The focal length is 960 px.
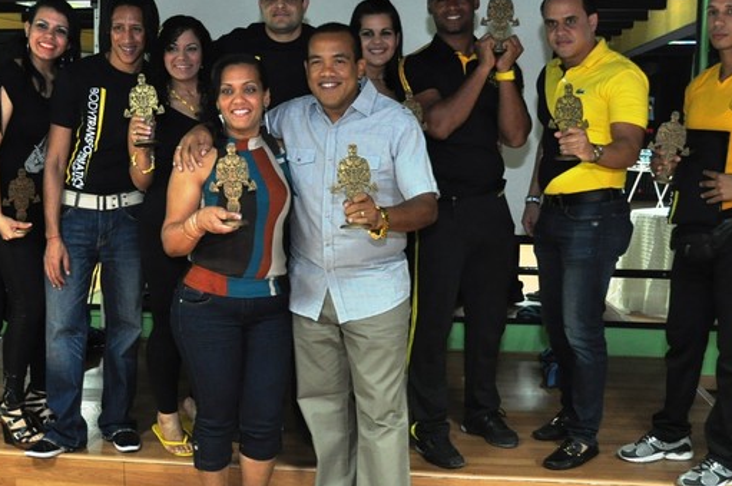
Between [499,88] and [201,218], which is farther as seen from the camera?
[499,88]

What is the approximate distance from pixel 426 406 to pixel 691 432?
1.06 meters

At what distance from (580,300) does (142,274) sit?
4.79 feet

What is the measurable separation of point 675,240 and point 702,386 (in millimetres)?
1860

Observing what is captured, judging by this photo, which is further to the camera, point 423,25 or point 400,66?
point 423,25

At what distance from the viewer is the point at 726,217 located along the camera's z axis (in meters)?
3.07

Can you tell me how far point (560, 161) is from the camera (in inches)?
126

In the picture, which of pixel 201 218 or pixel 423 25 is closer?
pixel 201 218

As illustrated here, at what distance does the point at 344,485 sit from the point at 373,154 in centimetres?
105

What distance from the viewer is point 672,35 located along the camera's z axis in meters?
5.21

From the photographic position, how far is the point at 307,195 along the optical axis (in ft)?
8.81

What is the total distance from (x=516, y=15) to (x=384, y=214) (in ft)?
7.01

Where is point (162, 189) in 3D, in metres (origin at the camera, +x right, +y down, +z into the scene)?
(-0.65, -0.17, 3.03)

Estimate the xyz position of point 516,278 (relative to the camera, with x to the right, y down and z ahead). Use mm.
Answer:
(765, 184, 4948)

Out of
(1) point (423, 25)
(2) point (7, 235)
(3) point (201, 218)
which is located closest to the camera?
(3) point (201, 218)

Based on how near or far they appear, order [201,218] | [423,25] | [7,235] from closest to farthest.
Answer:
[201,218] → [7,235] → [423,25]

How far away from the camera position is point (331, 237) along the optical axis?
2.65 metres

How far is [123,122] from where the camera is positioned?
304 centimetres

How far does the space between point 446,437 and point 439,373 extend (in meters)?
0.24

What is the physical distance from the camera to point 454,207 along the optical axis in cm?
325

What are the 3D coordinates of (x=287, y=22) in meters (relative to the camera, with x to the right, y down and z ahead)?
(-0.26, -0.74, 3.19)

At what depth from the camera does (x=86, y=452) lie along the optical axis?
3.36m

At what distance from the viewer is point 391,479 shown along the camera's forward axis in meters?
2.74
